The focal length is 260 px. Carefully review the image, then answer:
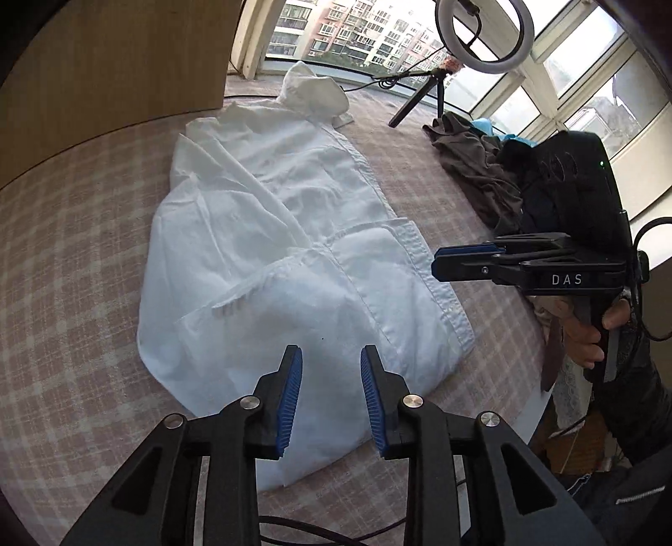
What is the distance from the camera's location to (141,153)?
0.637 ft

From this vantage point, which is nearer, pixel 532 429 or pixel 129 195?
pixel 129 195

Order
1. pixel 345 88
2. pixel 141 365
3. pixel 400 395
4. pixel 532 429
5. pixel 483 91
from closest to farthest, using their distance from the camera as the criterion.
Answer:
1. pixel 400 395
2. pixel 141 365
3. pixel 532 429
4. pixel 345 88
5. pixel 483 91

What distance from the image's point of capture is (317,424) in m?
0.153

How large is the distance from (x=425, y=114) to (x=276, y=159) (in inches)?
18.10

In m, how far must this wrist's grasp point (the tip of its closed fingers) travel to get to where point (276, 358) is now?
0.046

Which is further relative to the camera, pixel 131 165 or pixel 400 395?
pixel 131 165

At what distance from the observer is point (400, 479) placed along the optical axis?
0.550 feet

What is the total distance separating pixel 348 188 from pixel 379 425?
252 mm

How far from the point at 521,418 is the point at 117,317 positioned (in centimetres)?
45.6

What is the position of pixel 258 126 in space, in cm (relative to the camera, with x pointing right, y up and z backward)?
(-9.3, 19.0, -26.5)

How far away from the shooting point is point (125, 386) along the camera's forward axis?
12.3 cm

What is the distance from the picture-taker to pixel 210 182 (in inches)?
7.87

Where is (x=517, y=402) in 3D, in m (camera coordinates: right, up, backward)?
(0.243, -0.162, -0.250)

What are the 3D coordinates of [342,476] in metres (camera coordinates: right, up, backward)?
(0.006, -0.148, -0.155)

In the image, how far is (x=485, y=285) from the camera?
30.6cm

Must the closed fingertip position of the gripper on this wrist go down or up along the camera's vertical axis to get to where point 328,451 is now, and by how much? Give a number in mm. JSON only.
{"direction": "down", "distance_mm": 84}

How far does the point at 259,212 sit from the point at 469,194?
0.361 m

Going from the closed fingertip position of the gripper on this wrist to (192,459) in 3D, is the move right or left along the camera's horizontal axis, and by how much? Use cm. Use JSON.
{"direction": "left", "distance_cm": 4.3}

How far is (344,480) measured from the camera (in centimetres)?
15.4

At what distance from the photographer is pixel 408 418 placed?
6.7 cm

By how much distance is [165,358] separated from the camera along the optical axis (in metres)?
0.137

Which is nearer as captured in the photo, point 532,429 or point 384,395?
point 384,395

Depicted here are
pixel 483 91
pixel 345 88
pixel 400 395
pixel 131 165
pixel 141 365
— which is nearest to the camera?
pixel 400 395

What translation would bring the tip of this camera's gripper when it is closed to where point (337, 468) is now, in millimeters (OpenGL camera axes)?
(3, -106, -26)

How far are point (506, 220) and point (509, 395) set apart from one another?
0.266m

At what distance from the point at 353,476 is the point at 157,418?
0.492ft
